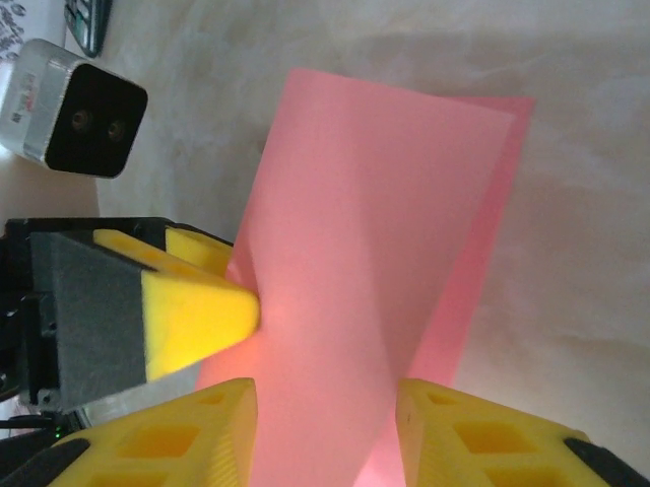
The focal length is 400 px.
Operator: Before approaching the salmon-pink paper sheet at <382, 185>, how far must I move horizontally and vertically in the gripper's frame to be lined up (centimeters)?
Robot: Go 1.7 cm right and 3.6 cm up.
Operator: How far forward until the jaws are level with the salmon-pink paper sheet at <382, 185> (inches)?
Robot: Approx. 2.0 in.
